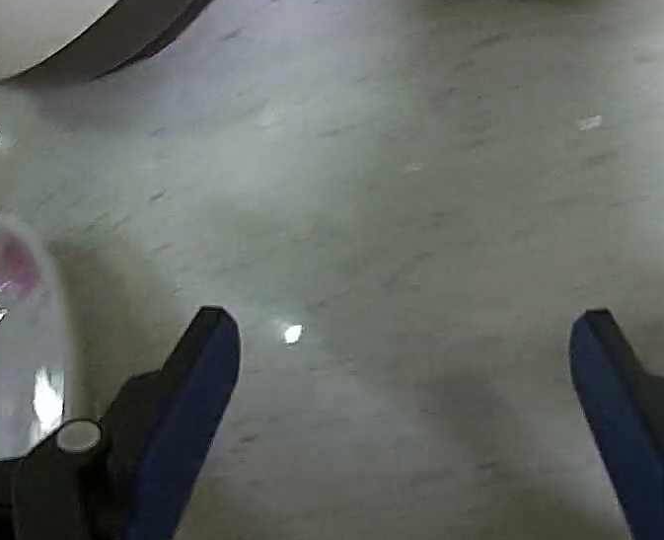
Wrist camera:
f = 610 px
estimated depth of the spot at pixel 165,498 (centimeters):
8.1
sensor-to-spot at pixel 628,203 distance (centimeters):
13.1
measured depth of the spot at pixel 51,398 (centimeters):
20.1
point-to-point distance the spot at pixel 165,498–the spot at pixel 628,245 (centimeters):
11.1
distance camera to the spot at pixel 489,402 (centimeters):
13.6
